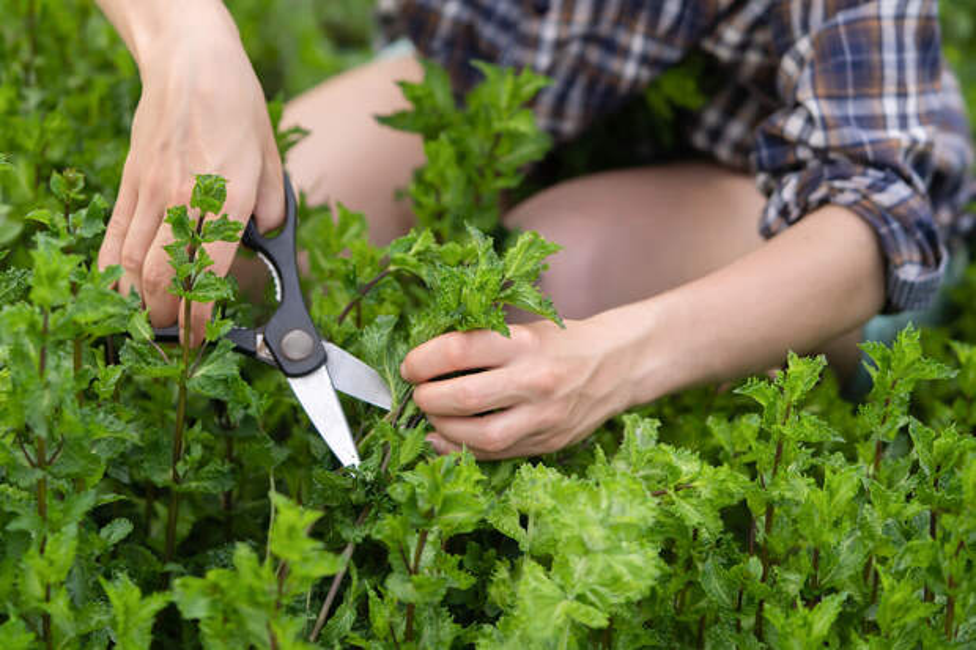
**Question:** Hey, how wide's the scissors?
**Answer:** 10.1 cm

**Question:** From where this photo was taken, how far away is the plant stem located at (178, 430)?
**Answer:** 89.1 cm

